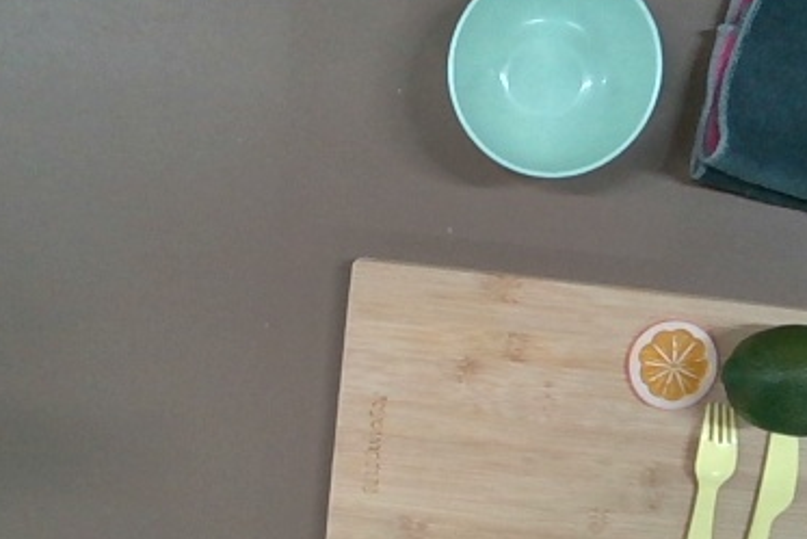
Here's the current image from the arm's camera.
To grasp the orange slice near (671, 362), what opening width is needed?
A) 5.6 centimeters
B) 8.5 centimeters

A)

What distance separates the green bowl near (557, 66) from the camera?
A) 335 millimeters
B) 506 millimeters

B)

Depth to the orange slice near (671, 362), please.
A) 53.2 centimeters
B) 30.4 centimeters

A)

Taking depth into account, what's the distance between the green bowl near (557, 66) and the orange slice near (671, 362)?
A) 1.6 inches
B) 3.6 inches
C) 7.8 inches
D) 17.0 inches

C)

